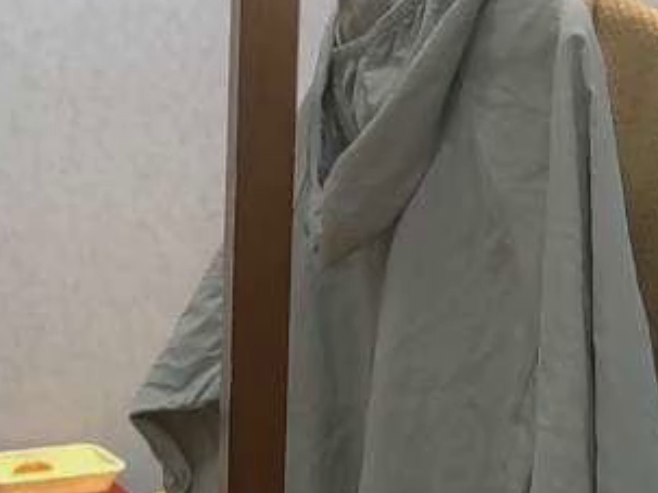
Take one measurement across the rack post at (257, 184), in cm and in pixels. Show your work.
True size: about 4.5 cm
Endpoints: (227, 184), (292, 186)
Size in the image = sqrt((292 - 227)^2 + (186 - 184)^2) = 65 px
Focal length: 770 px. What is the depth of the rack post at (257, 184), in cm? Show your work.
Depth = focal length * true size / size in the image = 770 * 4.5 / 65 = 53.3 cm
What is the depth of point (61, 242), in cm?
160.3
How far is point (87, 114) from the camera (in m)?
1.624
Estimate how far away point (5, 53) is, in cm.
151.0
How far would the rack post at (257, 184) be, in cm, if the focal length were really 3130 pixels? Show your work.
Depth = focal length * true size / size in the image = 3130 * 4.5 / 65 = 216.7 cm
